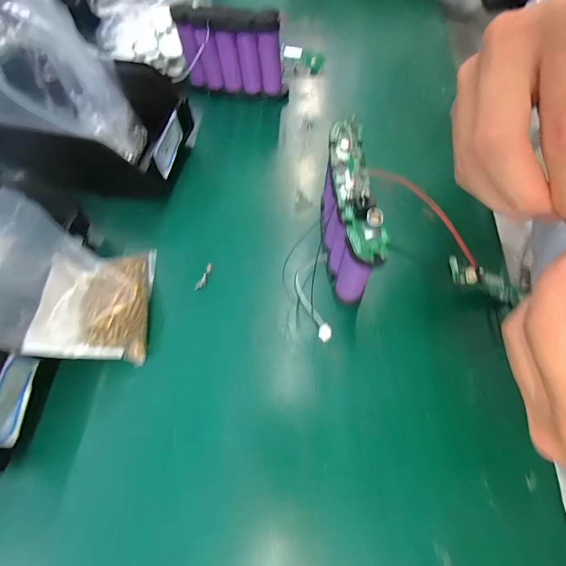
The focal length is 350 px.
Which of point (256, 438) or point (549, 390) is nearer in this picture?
point (549, 390)

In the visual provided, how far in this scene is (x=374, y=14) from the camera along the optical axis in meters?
0.507

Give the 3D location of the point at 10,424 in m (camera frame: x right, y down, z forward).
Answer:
(-0.173, 0.089, 0.222)

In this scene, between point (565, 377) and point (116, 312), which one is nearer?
point (565, 377)

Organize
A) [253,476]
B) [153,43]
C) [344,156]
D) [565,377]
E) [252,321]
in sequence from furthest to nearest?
1. [252,321]
2. [253,476]
3. [153,43]
4. [344,156]
5. [565,377]

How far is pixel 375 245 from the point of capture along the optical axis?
0.671 ft

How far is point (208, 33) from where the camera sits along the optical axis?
0.340 metres

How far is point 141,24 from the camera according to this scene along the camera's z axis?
422 millimetres

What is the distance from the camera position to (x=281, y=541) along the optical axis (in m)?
0.411

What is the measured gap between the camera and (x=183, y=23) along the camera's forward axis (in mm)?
343

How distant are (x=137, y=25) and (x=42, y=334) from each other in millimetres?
397

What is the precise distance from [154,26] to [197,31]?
10.9 cm

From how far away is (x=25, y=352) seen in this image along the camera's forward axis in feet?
0.723

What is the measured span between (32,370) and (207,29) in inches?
13.21

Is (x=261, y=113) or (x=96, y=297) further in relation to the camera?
(x=261, y=113)

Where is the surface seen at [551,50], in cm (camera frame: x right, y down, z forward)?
(10.4, -9.0, 13.5)

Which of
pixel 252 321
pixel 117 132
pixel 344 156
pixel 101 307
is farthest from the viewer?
pixel 252 321

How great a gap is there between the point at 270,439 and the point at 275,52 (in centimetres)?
48.9

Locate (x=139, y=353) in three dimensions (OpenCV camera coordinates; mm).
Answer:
(-107, 53, 261)

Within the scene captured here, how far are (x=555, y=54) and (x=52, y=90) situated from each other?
40.2 cm

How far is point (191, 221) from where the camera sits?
1.585ft

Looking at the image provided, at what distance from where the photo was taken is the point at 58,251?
0.269 m
